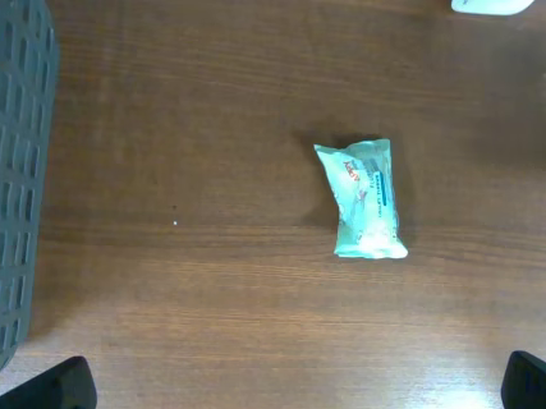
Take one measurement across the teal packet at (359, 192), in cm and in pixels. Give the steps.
Real size ≈ 11.4 cm
Endpoints: (352, 144), (370, 258)
Size in pixels = √((370 − 352)² + (258 − 144)²) = 115 px
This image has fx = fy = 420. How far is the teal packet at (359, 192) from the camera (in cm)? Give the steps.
Distance = focal length × real size ÷ size in pixels = 420 × 11.4 ÷ 115 = 41.6 cm
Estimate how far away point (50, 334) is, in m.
0.395
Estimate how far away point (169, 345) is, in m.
0.409
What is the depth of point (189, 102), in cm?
42.2
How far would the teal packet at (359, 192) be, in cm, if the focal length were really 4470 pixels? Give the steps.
Distance = focal length × real size ÷ size in pixels = 4470 × 11.4 ÷ 115 = 443.1 cm
